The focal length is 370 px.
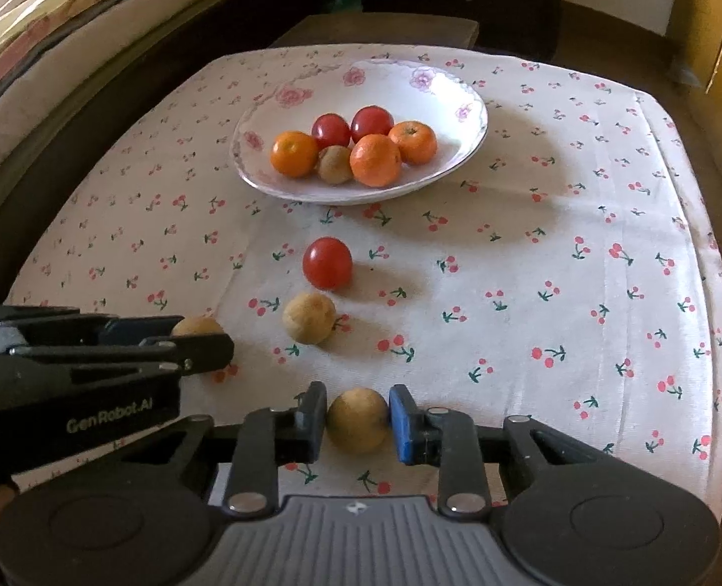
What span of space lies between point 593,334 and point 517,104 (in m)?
0.222

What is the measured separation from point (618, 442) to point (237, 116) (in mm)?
407

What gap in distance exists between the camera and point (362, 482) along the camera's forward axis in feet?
0.522

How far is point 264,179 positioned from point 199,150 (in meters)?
0.124

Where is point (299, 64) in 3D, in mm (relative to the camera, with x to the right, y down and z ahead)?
(-71, -271, 376)

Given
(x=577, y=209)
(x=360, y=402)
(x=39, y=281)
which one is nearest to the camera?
(x=360, y=402)

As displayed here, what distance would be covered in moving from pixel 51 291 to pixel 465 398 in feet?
1.106

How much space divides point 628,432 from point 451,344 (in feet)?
0.365

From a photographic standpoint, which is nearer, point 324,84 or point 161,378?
point 161,378

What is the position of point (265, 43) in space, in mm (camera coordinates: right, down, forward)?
(-181, -484, 585)

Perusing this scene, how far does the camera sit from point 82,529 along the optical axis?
3.8 centimetres

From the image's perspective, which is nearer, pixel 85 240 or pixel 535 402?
pixel 535 402

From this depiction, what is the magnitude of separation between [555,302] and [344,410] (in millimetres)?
135

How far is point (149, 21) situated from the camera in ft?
1.124

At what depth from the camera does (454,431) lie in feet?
0.281

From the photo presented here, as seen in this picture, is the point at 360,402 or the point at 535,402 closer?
the point at 360,402

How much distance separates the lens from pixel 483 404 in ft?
0.558

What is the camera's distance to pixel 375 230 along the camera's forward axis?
0.231 metres

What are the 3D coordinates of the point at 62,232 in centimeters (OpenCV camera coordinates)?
(-29.8, -6.4, 28.1)

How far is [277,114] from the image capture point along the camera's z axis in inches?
11.18

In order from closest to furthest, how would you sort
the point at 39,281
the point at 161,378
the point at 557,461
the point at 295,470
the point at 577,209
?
the point at 557,461, the point at 161,378, the point at 295,470, the point at 577,209, the point at 39,281

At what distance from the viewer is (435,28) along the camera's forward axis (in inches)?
16.26

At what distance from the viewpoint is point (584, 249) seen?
20.3cm
